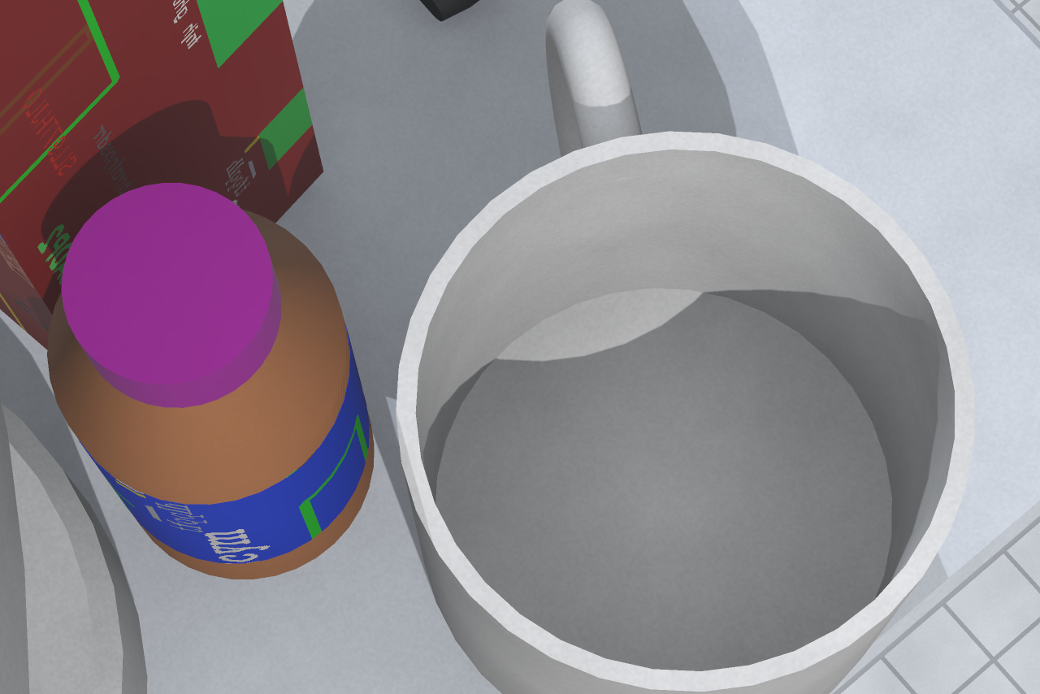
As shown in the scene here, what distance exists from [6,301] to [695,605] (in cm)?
13.2

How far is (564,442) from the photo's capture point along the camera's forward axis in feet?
1.50

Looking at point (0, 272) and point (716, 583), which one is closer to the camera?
point (0, 272)

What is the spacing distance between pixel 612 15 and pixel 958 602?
2.877ft

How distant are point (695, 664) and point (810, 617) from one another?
2.2 cm

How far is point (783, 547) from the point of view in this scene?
45.3 cm

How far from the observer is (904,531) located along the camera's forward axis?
1.413 ft

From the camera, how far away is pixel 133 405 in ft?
1.23

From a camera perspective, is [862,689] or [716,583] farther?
[862,689]

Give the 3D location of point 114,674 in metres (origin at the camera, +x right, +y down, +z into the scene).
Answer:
(-0.066, 0.054, 0.419)

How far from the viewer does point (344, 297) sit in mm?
470

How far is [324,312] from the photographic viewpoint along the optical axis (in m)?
0.39

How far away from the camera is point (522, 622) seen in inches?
14.83

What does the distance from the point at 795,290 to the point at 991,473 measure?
5.2cm

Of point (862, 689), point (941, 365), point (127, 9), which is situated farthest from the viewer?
point (862, 689)

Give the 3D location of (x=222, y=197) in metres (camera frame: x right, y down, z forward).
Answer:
(-0.043, -0.021, 0.366)

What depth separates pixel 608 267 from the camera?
45.0 centimetres

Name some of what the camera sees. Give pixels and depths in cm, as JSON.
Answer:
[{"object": "mug", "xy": [677, 409], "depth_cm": 46.0}]
